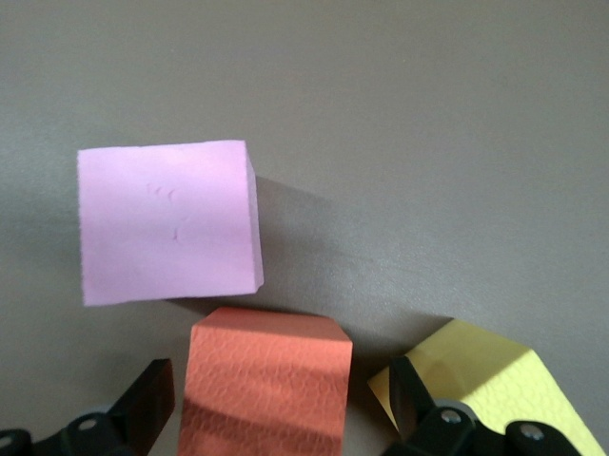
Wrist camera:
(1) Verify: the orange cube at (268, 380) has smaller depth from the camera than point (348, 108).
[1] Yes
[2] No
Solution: 1
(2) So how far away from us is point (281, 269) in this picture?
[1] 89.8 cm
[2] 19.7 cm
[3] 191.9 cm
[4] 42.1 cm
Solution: 2
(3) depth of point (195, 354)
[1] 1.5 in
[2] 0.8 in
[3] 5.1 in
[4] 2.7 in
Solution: 3
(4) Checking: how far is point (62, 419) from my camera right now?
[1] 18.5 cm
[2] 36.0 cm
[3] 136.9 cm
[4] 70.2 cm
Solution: 1
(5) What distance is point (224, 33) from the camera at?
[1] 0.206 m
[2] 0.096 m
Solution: 1
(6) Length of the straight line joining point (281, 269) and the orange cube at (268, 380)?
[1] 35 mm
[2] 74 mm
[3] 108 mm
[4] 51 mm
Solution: 2
